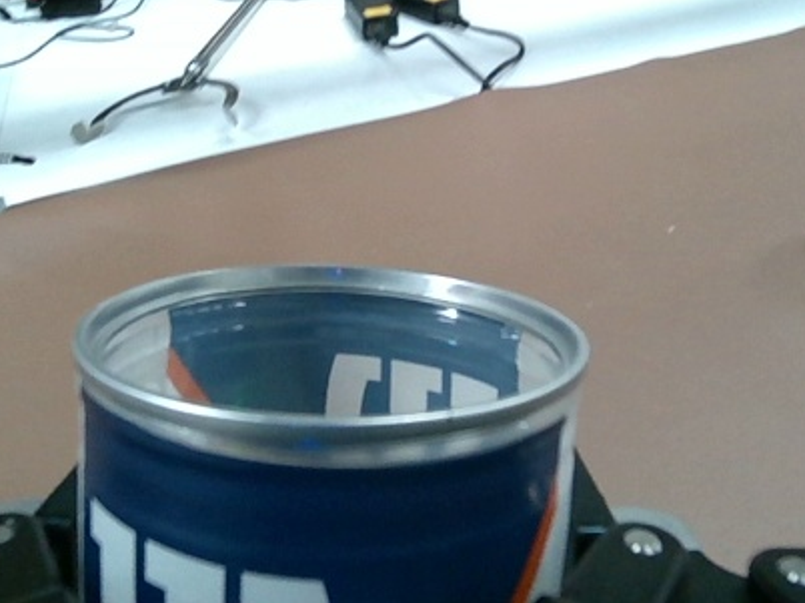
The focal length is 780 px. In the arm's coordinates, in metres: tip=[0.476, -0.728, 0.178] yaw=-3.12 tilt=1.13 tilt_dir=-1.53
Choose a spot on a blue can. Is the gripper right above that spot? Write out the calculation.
Blue can: pixel (325, 477)
Going straight down, the gripper lands at: (342, 490)
Gap right in the image ≈ 0.007 m (measured parallel to the ground, though from here the point appears left of the landing spot)
Gap up in the image ≈ -0.052 m
Image right, in the arm's axes = (cos(yaw), sin(yaw)) = (cos(-3.12), sin(-3.12)) = (-1.000, -0.022)
Image up, in the arm's axes = (-sin(yaw), cos(yaw)) = (0.022, -1.000)
Move = gap right * image right + gap up * image up = 0.007 * (-1.000, -0.022) + (-0.052) * (0.022, -1.000) = (-0.008, 0.052) m
Goal = tip + move = (0.476, -0.728) + (-0.008, 0.052) = (0.468, -0.676) m
Distance to move = sqrt((-0.008)^2 + 0.052^2) = 0.053 m
Lined up (within 0.02 m)? 0.053 >= 0.02, so no
